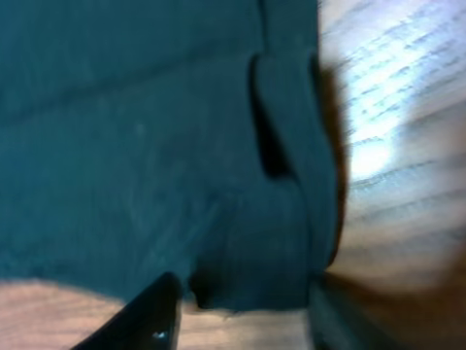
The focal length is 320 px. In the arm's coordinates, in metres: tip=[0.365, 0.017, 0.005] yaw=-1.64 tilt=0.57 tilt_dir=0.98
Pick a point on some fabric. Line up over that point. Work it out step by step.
Fabric: at (146, 159)
Spot straight below the gripper: (260, 272)
Offset right in the image ≈ -0.051 m
Offset up in the image ≈ 0.035 m
Image right, in the arm's axes = (cos(yaw), sin(yaw)) = (cos(-1.64), sin(-1.64)) = (-0.069, -0.998)
Image up, in the arm's axes = (-sin(yaw), cos(yaw)) = (0.998, -0.069)
Move = offset right × image right + offset up × image up = -0.051 × (-0.069, -0.998) + 0.035 × (0.998, -0.069) = (0.038, 0.048) m
Target = tip + move = (0.365, 0.017) + (0.038, 0.048) = (0.403, 0.065) m
Length of the move = √(0.038² + 0.048²) = 0.061 m
Already lined up (within 0.02 m)? 0.061 ≥ 0.02, so no
